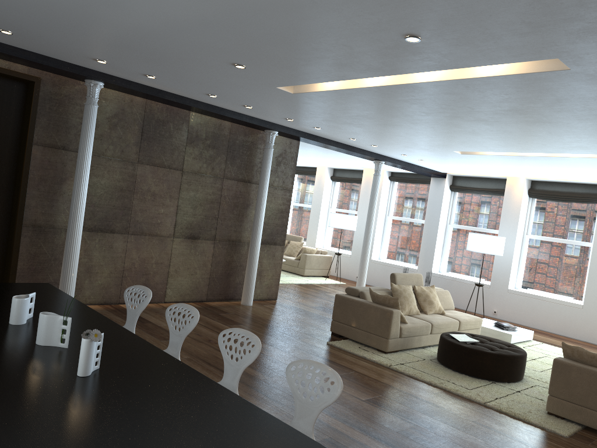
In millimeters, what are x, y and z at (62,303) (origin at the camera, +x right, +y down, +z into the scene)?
(-1790, 600, 3925)

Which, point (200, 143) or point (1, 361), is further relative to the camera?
point (200, 143)

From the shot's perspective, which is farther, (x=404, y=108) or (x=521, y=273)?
(x=521, y=273)

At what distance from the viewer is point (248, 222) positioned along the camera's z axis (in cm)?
869

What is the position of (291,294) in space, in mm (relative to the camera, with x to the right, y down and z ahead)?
(-133, 1394, 10257)

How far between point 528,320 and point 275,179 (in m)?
5.92

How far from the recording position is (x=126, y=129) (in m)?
7.05

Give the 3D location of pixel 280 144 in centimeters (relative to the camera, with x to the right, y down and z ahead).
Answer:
(-32, -138, 897)

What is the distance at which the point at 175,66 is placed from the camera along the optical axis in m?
5.45

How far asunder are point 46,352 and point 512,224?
32.7ft

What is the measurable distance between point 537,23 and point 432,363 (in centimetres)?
449

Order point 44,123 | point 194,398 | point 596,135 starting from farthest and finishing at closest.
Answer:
1. point 44,123
2. point 596,135
3. point 194,398

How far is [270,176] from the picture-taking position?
891 cm

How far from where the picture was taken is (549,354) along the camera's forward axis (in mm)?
8047

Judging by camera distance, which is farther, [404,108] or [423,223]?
[423,223]

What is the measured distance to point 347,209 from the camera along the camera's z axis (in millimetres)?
14601

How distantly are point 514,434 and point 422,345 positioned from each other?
263cm

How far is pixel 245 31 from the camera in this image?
4.00 meters

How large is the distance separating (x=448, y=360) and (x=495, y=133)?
289 cm

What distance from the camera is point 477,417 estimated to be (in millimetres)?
4844

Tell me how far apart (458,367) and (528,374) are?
1121 mm

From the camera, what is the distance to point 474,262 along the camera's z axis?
11.7 metres

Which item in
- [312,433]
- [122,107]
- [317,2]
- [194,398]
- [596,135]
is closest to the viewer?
[194,398]
